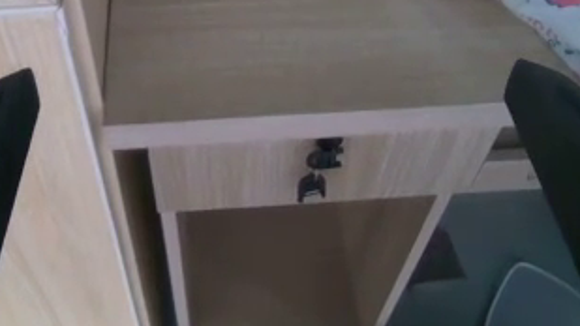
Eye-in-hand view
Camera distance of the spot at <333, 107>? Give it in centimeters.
47.3cm.

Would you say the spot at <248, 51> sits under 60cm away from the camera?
Yep.

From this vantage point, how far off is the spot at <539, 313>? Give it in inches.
46.0in.

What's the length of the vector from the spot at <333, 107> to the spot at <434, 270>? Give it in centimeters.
78.7cm.

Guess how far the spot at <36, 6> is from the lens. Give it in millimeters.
348mm.

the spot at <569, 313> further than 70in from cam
Nope.

